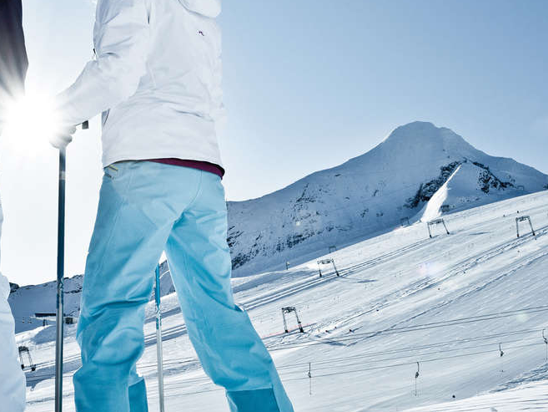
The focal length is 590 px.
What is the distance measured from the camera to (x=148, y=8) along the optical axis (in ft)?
7.00

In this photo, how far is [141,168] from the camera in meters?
2.02

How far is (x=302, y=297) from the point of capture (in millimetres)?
30895

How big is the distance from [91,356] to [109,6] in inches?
48.0

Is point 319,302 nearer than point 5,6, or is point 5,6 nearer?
point 5,6

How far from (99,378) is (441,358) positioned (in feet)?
46.5

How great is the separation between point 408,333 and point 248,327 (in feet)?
56.2

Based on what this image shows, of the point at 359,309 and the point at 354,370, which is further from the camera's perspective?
the point at 359,309

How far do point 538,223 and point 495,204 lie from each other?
58.0ft

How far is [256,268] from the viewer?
173ft

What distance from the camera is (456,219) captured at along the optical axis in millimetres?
45662

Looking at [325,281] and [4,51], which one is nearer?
[4,51]

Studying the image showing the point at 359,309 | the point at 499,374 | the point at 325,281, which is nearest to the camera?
the point at 499,374

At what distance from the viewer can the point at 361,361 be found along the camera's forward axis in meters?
16.6

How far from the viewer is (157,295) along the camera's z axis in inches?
99.3

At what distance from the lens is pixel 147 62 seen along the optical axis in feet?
7.13

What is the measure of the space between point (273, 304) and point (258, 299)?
317 cm

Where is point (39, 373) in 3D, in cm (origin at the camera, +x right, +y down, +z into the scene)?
(-1088, 778, 2590)

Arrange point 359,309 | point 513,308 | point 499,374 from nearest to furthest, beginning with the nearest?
point 499,374 → point 513,308 → point 359,309

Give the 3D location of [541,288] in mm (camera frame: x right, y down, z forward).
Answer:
(8035, 2541, 20082)

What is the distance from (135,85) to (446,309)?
19808mm

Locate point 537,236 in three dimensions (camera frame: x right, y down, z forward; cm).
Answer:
(1169, 139, 2961)

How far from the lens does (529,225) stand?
105 ft
